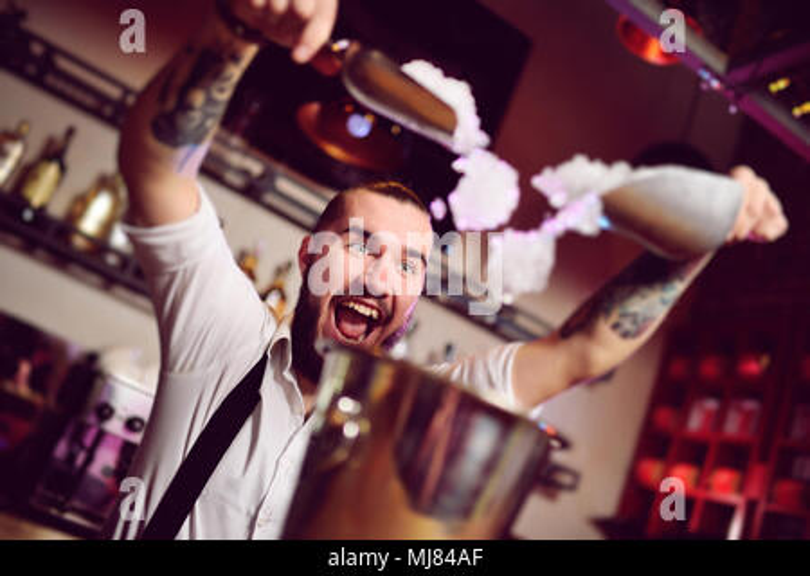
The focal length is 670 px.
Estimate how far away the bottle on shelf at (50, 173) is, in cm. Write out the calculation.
Endpoints: (74, 126), (28, 206)
Actual size ≈ 34.6 cm
Size in the image = √((74 - 28)² + (206 - 126)²) = 92 px
Distance from the camera = focal length × actual size / size in the image = 670 × 34.6 / 92 = 252.0 cm
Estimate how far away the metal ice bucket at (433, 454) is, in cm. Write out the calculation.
Endpoints: (305, 450), (550, 449)
Actual size ≈ 16.9 cm
Size in the image = √((550 - 305)² + (450 - 449)²) = 245 px
Distance from the camera = focal length × actual size / size in the image = 670 × 16.9 / 245 = 46.2 cm
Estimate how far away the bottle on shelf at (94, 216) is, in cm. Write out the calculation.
Endpoints: (116, 173), (73, 247)
Actual size ≈ 32.7 cm
Size in the image = √((116 - 73)² + (247 - 173)²) = 86 px
Distance from the camera = focal length × actual size / size in the image = 670 × 32.7 / 86 = 254.8 cm
